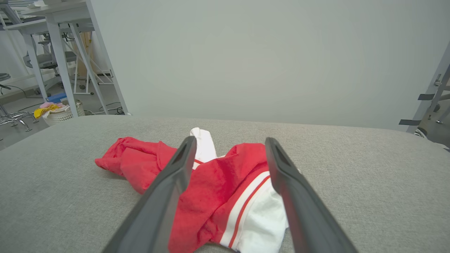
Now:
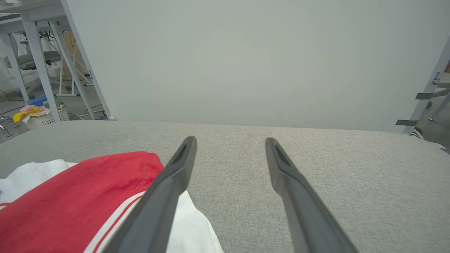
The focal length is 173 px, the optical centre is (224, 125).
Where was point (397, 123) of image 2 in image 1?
[400, 122]
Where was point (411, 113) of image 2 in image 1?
[414, 113]
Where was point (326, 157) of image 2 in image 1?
[329, 148]
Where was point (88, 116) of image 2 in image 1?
[103, 113]
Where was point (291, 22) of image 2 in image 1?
[300, 27]
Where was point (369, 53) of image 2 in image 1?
[373, 56]
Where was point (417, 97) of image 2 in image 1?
[419, 98]
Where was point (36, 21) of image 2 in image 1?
[59, 23]
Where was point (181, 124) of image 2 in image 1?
[197, 119]
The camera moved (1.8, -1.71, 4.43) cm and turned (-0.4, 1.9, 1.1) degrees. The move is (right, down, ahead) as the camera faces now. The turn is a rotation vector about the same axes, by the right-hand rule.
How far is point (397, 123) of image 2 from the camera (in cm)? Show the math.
In image 1: (400, 122)
Lens distortion: too large to triangulate
Depth by eye ≈ 55.5 cm
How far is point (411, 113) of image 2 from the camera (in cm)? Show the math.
In image 1: (414, 113)
Lens distortion: too large to triangulate
Depth by eye ≈ 53.1 cm
